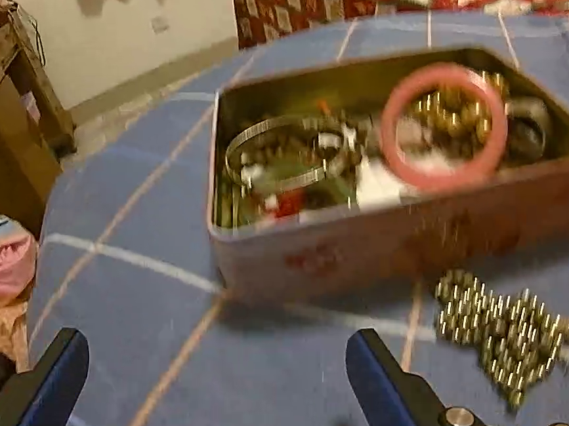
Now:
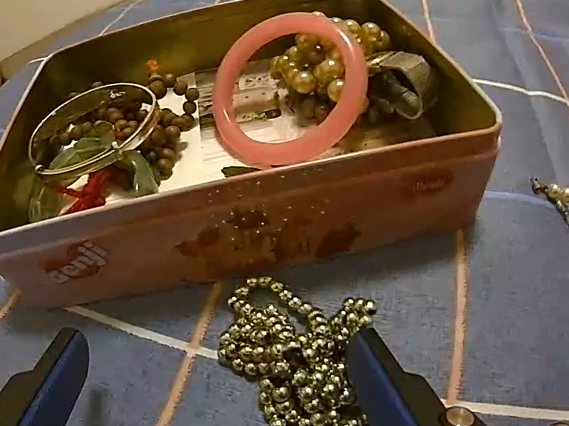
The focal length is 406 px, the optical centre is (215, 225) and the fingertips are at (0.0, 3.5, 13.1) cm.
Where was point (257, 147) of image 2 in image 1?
[426, 174]
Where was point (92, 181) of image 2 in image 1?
[286, 198]
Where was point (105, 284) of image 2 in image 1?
[332, 279]
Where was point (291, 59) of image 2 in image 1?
[437, 107]
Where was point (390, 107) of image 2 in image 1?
[515, 144]
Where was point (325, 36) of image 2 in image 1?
[470, 88]
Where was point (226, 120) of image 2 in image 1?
[395, 153]
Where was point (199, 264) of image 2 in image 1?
[413, 259]
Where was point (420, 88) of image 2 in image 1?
[543, 128]
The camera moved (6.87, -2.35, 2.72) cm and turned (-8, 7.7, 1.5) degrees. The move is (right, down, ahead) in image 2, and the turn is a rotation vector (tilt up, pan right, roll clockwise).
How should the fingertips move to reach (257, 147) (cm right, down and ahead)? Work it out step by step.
In image 1: (426, 174)
Lens distortion: too large to triangulate
Estimated depth ≈ 18.1 cm
Right of the camera = (x - centre x) × depth / focal length = (257 - 215) × 18.1 / 406 = 1.9 cm
Down from the camera = (y - centre y) × depth / focal length = (147 - 225) × 18.1 / 406 = -3.5 cm
Offset = (right, down, depth) - fingertips = (1.9, -3.5, 18.1) - (0.0, 3.5, 13.1) = (1.9, -7.0, 5.0) cm
If I closed now, would that point be between the fingertips? no
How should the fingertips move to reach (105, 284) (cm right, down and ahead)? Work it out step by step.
In image 1: (332, 279)
Lens distortion: small
Corrected for the turn = (332, 279) rotated by (8, -7.7, -1.5) degrees = (275, 219)
Parallax in x = 275 - 105 = 170 px
Pixels from centre = 275 - 215 = 60 px
Depth = (focal length × move right - pixels from centre × move ahead) / parallax = (406 × 6.87 - 60 × 2.72) / 170 = (2789.22 - 163.2) / 170 = 2626.02 / 170 = 15.4 cm
Right of the camera = (x - centre x) × depth / focal length = (105 - 215) × 15.4 / 406 = -4.2 cm
Down from the camera = (y - centre y) × depth / focal length = (284 - 225) × 15.4 / 406 = 2.2 cm
Offset = (right, down, depth) - fingertips = (-4.2, 2.2, 15.4) - (0.0, 3.5, 13.1) = (-4.2, -1.3, 2.3) cm
If I closed now, would that point be between the fingertips? no
